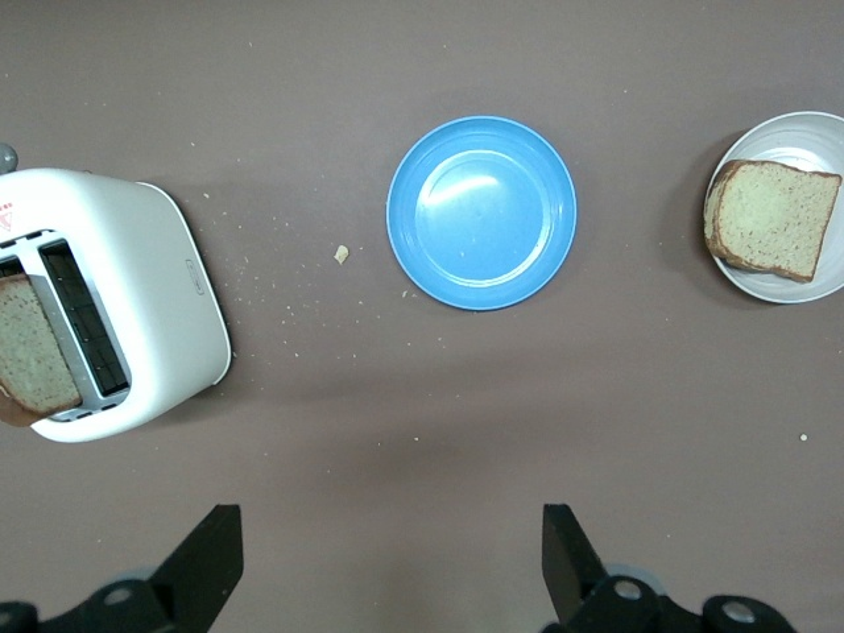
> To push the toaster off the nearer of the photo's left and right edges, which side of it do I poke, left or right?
right
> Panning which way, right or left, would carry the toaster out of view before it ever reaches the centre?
right
